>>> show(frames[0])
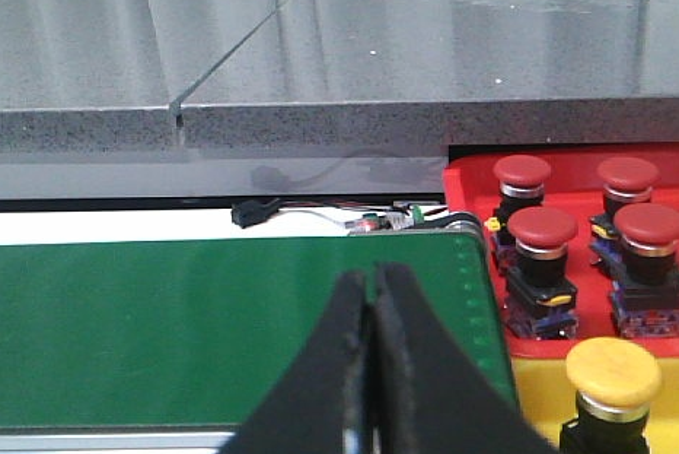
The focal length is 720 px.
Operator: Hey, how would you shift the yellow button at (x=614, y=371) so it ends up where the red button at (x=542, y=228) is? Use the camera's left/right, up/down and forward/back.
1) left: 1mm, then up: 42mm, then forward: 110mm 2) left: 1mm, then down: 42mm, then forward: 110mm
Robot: 1)
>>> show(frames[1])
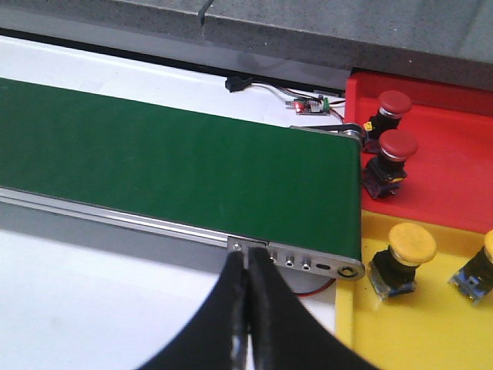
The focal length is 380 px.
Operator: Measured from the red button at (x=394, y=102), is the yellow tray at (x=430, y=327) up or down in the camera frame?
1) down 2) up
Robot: 1)
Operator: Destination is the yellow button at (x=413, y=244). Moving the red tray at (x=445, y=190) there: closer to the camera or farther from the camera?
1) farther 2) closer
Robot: 2)
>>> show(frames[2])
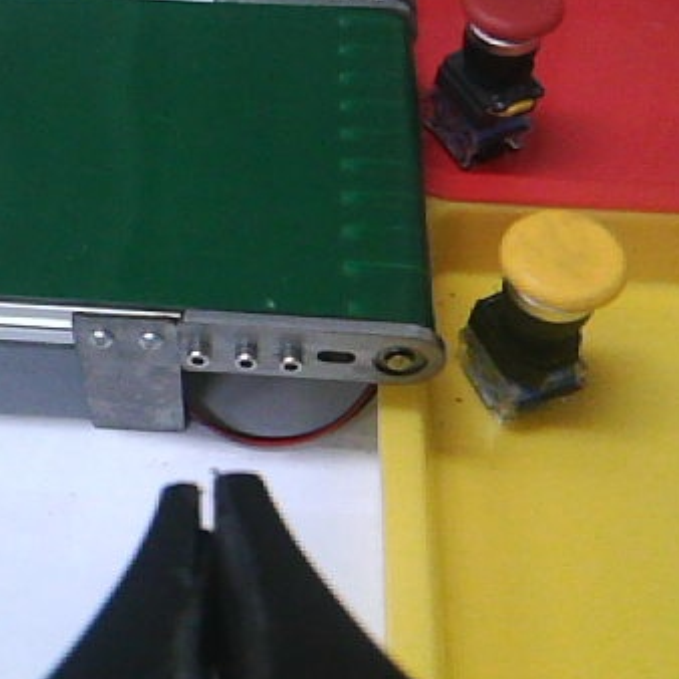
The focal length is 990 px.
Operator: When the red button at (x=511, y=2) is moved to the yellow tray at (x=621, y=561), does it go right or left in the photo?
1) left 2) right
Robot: 2)
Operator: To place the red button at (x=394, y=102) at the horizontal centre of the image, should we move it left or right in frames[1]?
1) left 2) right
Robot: 1)
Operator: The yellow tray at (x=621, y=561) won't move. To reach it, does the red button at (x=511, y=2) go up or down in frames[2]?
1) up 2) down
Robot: 2)
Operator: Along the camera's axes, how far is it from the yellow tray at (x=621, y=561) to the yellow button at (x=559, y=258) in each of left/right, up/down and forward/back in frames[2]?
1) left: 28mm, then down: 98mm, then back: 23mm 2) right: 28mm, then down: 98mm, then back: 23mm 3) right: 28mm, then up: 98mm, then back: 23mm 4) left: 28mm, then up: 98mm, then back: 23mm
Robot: 4)
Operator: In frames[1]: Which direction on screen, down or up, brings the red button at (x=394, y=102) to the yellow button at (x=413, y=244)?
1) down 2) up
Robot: 1)
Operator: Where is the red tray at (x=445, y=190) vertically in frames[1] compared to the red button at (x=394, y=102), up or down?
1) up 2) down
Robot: 2)
